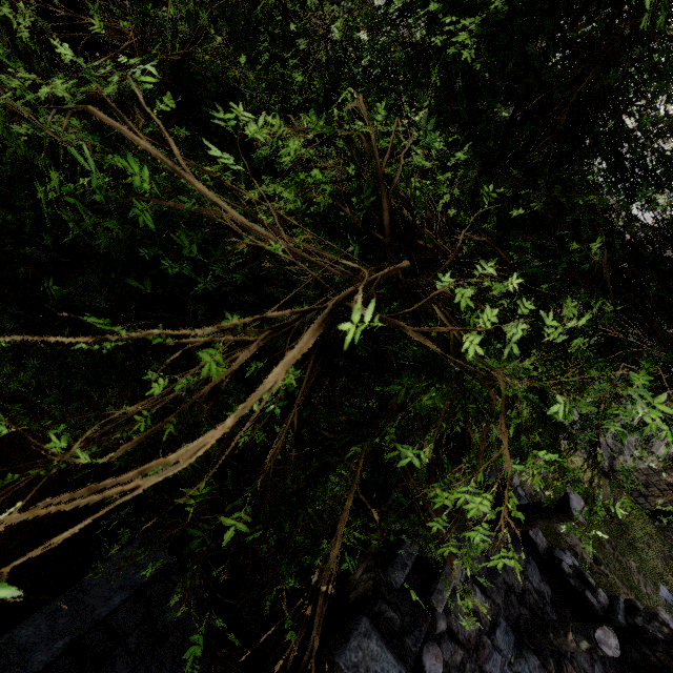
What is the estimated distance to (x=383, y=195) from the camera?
1.68 m

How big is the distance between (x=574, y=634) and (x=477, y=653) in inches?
96.4

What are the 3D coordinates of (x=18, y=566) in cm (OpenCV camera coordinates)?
(-609, 440, 644)

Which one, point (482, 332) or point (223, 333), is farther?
point (482, 332)

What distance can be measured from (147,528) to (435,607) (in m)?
3.20

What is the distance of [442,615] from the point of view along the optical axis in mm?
8281

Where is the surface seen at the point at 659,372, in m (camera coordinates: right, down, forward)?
(1.92, 0.22, 2.00)

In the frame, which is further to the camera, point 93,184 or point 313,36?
point 313,36

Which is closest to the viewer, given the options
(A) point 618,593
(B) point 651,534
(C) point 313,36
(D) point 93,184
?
(D) point 93,184

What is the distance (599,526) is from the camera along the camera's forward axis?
16906 mm

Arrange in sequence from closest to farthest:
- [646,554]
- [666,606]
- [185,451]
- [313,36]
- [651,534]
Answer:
[185,451], [313,36], [666,606], [646,554], [651,534]

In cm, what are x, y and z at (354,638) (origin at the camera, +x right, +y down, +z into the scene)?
(17, 279, 311)

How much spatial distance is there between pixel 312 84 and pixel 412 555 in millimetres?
6606

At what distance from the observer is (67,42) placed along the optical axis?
739 cm

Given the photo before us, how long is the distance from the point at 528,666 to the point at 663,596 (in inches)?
517

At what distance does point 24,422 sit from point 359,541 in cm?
453

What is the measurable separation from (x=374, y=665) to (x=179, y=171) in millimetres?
4122

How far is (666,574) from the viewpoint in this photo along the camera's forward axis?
17.8 m

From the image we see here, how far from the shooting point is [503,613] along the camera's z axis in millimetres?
9492

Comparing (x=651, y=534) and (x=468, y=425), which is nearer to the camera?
(x=468, y=425)

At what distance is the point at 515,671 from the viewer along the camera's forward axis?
8.73m

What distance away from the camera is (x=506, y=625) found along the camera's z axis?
368 inches

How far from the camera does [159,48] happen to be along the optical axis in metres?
3.66
